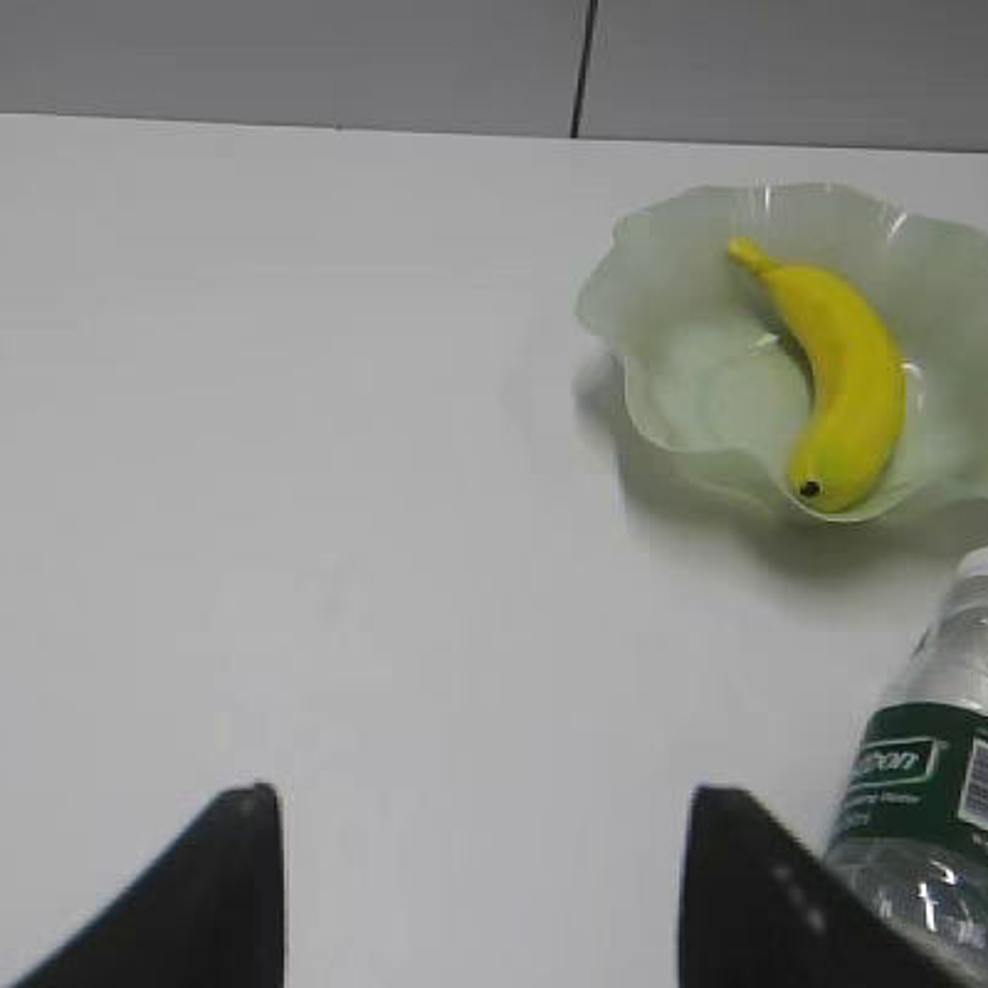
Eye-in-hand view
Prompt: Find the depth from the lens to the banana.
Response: 19.7 in

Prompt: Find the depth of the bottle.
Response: 13.8 in

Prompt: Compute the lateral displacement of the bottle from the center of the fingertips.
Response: 5.6 in right

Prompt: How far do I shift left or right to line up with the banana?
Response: 6.2 in right

